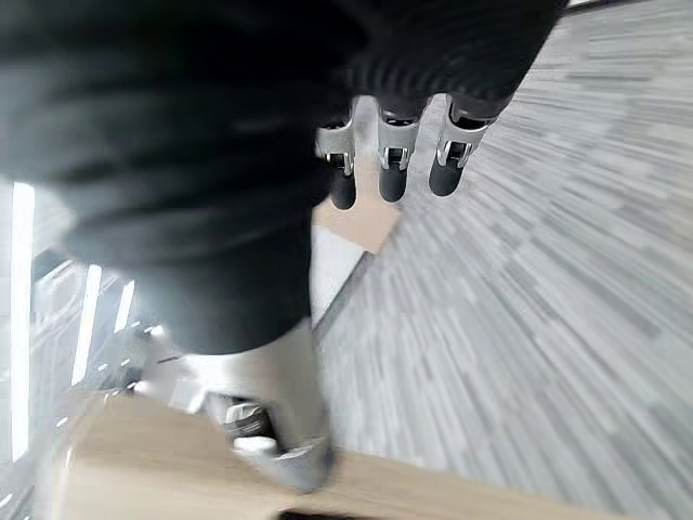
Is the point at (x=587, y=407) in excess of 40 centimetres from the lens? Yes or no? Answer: Yes.
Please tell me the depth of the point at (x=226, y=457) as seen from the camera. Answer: 12.6 centimetres.
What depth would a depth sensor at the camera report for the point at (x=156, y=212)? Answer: 5.9 centimetres.
